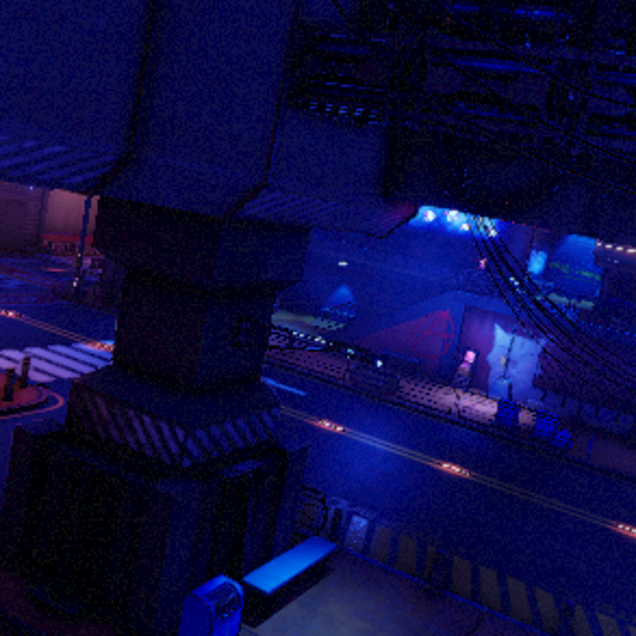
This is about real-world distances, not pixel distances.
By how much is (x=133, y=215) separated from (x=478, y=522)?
12772 millimetres

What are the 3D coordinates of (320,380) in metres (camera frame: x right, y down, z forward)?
(0.37, 2.82, 32.37)

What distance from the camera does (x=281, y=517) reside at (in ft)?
50.8

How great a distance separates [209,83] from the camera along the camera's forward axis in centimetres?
1118

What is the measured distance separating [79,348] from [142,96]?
2228 cm

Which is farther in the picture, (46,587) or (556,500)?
(556,500)

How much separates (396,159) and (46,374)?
58.5 ft

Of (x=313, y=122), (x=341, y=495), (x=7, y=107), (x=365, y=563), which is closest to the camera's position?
(x=7, y=107)

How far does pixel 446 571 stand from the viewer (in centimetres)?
1678

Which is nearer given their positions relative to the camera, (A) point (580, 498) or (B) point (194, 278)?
(B) point (194, 278)

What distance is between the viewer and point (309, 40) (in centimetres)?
1163

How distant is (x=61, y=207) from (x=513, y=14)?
5173 cm

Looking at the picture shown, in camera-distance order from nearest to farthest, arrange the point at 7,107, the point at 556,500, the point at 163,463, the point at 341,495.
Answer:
1. the point at 7,107
2. the point at 163,463
3. the point at 341,495
4. the point at 556,500

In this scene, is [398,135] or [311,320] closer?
[398,135]

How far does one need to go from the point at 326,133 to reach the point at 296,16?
2182 mm

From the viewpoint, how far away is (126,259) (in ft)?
45.2

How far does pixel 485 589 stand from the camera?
16.2 metres

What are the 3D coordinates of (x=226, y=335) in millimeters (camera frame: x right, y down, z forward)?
(-1610, 305, 13939)

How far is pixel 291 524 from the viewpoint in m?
15.9

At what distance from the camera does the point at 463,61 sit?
10.1 m

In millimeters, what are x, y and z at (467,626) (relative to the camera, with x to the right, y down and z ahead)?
(3192, 6372, 14299)

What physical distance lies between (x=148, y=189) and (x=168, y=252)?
164 centimetres

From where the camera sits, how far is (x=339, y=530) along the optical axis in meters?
16.6
